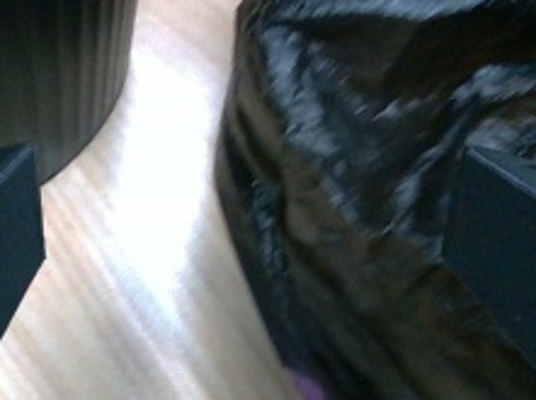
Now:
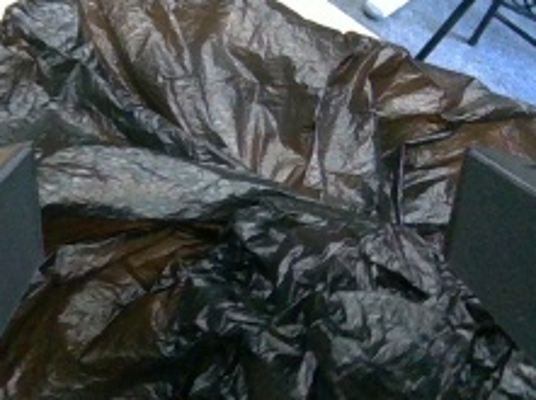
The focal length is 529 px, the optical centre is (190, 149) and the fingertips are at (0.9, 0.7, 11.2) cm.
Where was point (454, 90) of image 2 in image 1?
out of view
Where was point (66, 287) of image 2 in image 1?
[480, 111]
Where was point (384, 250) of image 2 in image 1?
out of view
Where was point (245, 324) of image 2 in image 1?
out of view
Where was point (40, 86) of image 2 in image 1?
out of view
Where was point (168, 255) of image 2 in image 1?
out of view
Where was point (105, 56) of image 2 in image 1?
out of view
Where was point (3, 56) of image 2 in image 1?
out of view
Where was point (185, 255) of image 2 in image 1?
out of view
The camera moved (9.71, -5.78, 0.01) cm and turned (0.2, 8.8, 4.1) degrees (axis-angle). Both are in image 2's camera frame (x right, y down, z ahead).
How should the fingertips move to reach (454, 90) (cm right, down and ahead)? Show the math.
Match in image 1: out of view, so can't triangulate
Depth ≈ 21.9 cm
Right of the camera = (x − centre x) × depth ÷ focal length = (454 − 190) × 21.9 ÷ 529 = 10.9 cm
Down from the camera = (y − centre y) × depth ÷ focal length = (90 − 149) × 21.9 ÷ 529 = -2.4 cm
From the fingertips = (right, down, depth) − fingertips = (10.9, -2.4, 21.9) − (0.9, 0.7, 11.2) = (10.0, -3.1, 10.7) cm
Is that point where the fingertips would close? no
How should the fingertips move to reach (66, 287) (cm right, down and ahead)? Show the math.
Match in image 1: (480, 111)
Lens distortion: small
Without the rotation = (480, 111) rotated by (-0.2, -8.8, -4.1) degrees = (379, 99)
Shift in x = 379 − 66 = 313 px
Pixels from centre = 379 − 190 = 189 px
Depth = (focal length × move right − pixels from centre × move ahead) ÷ shift = (529 × 9.71 − 189 × 0.01) ÷ 313 = (5136.59 − 1.89) ÷ 313 = 5134.7 ÷ 313 = 16.4 cm
Right of the camera = (x − centre x) × depth ÷ focal length = (66 − 190) × 16.4 ÷ 529 = -3.8 cm
Down from the camera = (y − centre y) × depth ÷ focal length = (287 − 149) × 16.4 ÷ 529 = 4.3 cm
From the fingertips = (right, down, depth) − fingertips = (-3.8, 4.3, 16.4) − (0.9, 0.7, 11.2) = (-4.7, 3.6, 5.2) cm
Is that point where the fingertips would close? no
